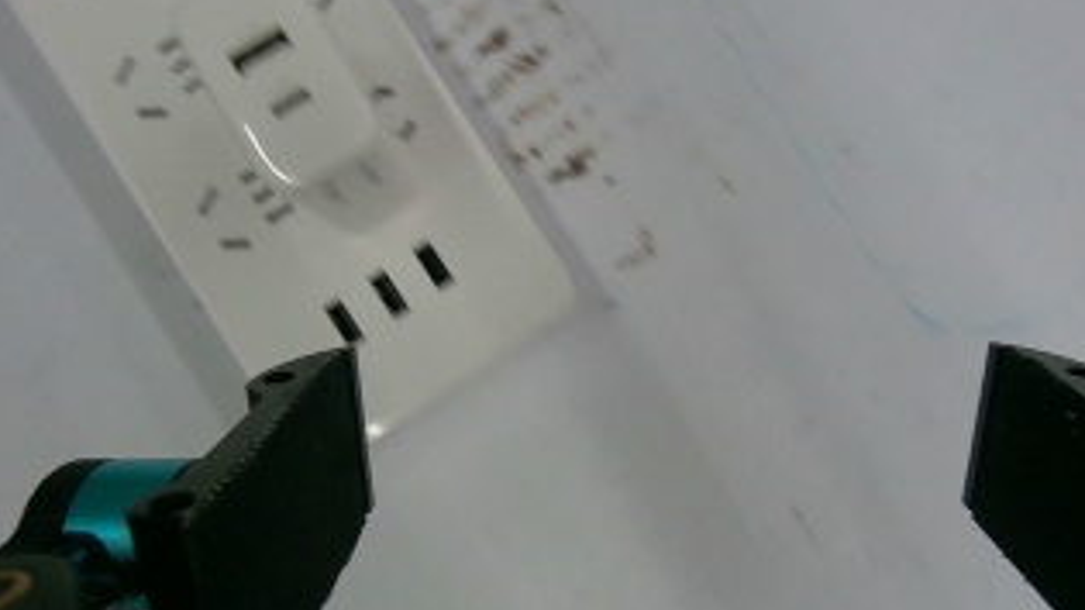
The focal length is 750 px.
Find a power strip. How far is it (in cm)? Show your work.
Location: (308, 167)
Opposite edges: (140, 203), (408, 28)
Size in pixels = sqrt((408 - 140)^2 + (203 - 28)^2) = 320 px
Physical size: about 8.5 cm
Distance = focal length * physical size / size in pixels = 750 * 8.5 / 320 = 19.9 cm
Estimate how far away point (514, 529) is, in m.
0.225
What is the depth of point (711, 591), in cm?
22.5
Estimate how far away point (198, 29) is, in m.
0.199
